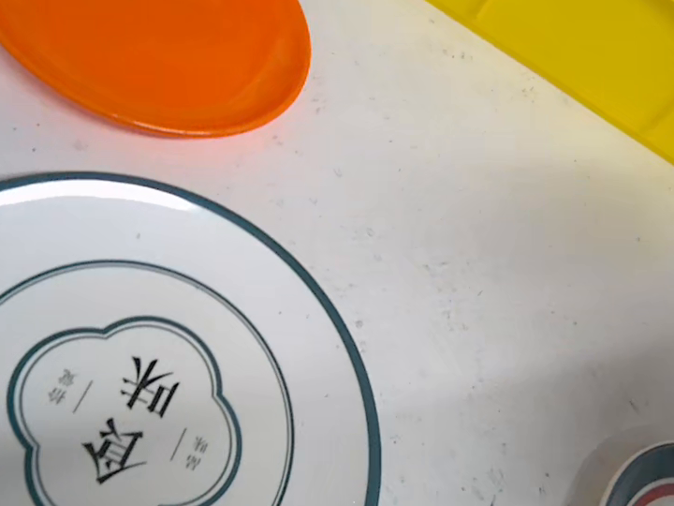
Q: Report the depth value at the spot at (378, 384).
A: 27.2 cm
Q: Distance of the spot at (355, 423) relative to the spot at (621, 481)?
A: 13.5 cm
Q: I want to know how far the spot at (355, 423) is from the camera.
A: 23.9 cm
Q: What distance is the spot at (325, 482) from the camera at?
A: 22.7 cm
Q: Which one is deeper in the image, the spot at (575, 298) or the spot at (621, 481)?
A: the spot at (575, 298)
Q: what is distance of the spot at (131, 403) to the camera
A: 21.9 cm
